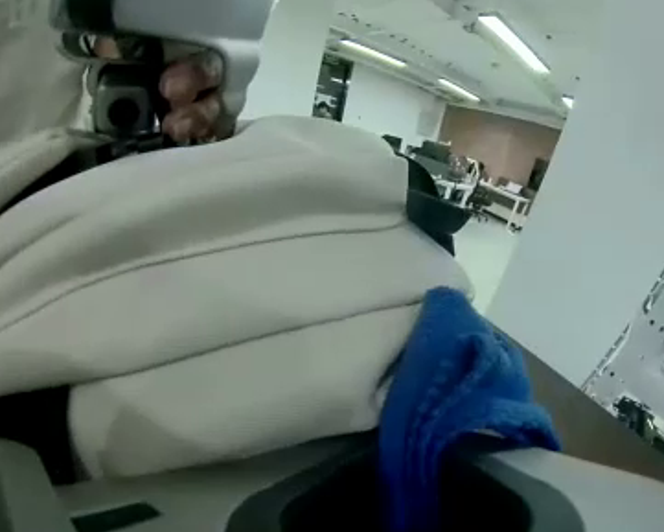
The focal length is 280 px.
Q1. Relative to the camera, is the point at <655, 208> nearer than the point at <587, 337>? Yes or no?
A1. Yes.

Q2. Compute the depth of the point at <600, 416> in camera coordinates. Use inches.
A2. The point at <600, 416> sits about 6.9 inches away.

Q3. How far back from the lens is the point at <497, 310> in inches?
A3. Roughly 17.1 inches from the viewpoint.

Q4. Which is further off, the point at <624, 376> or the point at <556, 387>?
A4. The point at <624, 376>, it's more distant.

